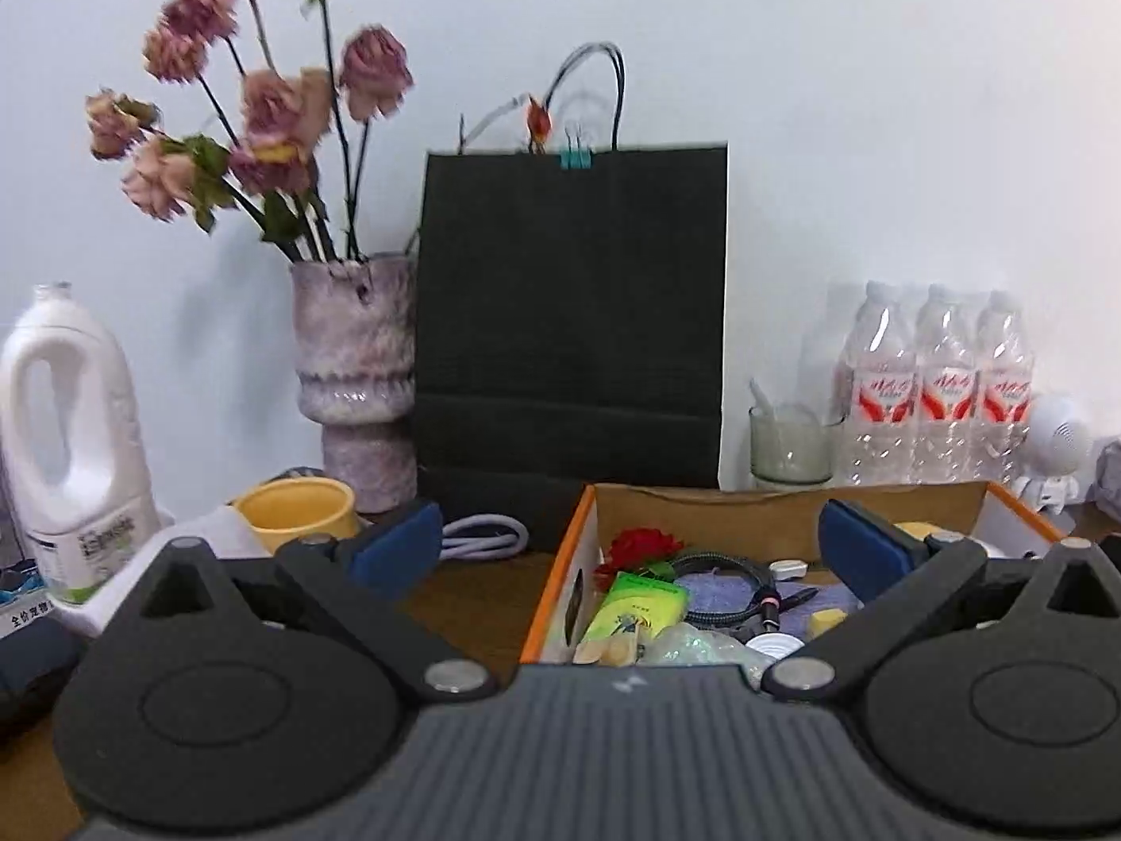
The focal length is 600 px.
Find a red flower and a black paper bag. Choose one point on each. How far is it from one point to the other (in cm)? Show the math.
Red flower: pixel (640, 546), depth ~ 40.7 cm
Black paper bag: pixel (572, 318), depth ~ 46.0 cm
Gap in the image plane ~ 17.2 cm
Depth gap = 46.0 - 40.7 = 5.3 cm
Straight-line distance = sqrt(gap in the image plane**2 + depth gap**2) = sqrt(17.2**2 + 5.3**2) = 18.0 cm
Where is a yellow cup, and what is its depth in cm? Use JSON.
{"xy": [298, 509], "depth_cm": 39.5}
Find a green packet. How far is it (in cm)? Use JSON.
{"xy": [636, 608], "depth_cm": 34.4}
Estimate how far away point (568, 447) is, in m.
0.472
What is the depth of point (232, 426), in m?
0.670
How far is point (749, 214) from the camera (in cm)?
53.2
